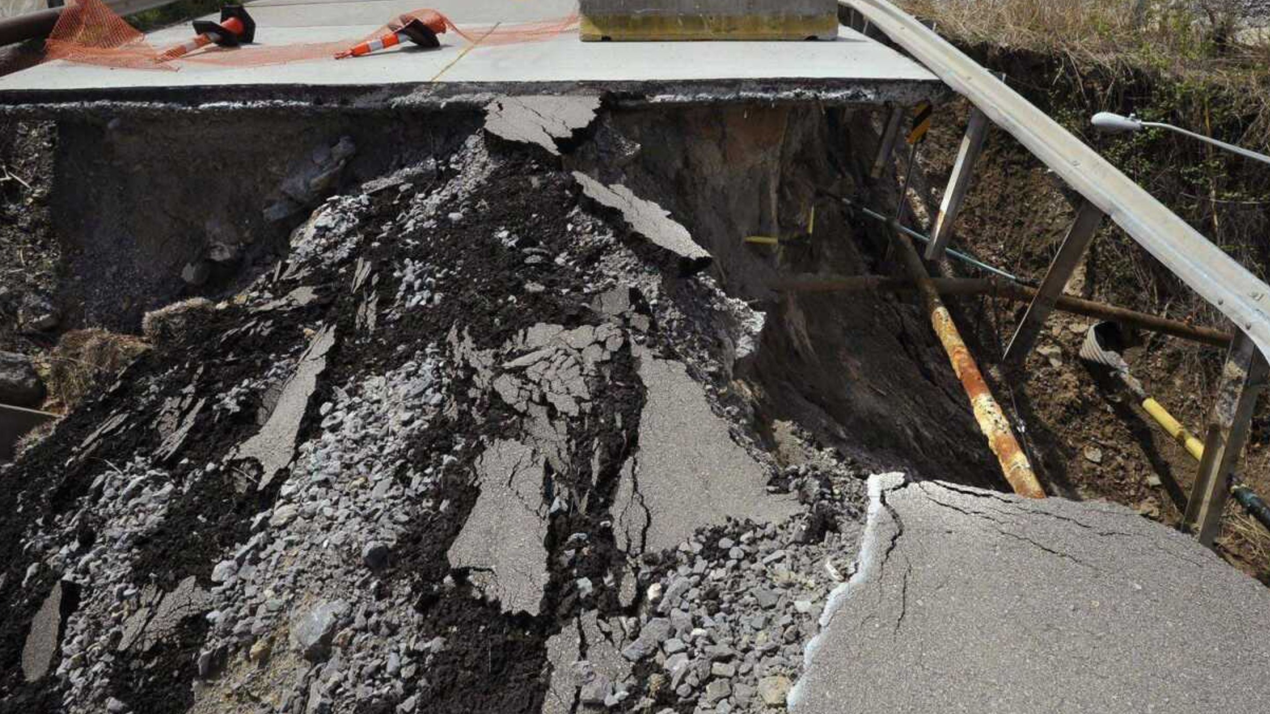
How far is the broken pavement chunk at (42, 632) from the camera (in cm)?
264.3
